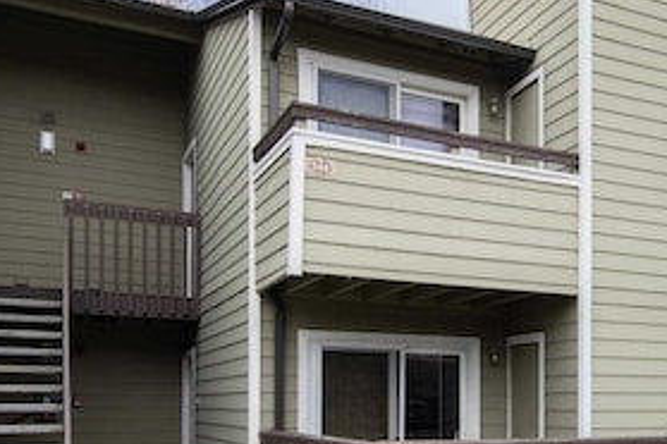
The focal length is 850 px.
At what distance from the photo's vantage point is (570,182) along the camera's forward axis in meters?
8.02

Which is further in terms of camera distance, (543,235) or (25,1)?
(25,1)

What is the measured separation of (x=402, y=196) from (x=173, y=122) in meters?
4.88

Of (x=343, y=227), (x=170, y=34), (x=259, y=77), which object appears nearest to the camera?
(x=343, y=227)

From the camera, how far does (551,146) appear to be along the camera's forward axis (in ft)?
28.5

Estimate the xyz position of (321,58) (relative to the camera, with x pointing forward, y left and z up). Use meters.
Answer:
(8.92, 0.08, 1.64)

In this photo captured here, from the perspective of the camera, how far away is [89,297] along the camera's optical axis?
9489mm

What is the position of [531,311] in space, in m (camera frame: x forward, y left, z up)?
(8.75, -2.09, -0.94)

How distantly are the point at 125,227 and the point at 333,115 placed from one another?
4.32m

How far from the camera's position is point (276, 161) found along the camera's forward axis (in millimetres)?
7630

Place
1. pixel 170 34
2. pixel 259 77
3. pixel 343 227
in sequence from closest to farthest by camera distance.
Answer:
pixel 343 227 < pixel 259 77 < pixel 170 34

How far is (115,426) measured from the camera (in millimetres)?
10582

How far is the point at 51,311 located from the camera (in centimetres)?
971

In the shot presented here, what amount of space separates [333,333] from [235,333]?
96cm

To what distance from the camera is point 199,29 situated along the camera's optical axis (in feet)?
33.4

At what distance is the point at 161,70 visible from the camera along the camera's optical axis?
1140 centimetres

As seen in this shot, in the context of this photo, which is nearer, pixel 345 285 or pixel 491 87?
pixel 345 285

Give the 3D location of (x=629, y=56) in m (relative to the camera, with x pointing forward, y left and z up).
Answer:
(8.46, -3.01, 1.70)

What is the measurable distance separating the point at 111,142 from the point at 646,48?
6.43m

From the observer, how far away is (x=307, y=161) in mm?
7124

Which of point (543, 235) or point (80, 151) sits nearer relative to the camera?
point (543, 235)

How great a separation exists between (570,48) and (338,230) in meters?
3.26

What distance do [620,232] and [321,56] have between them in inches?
138
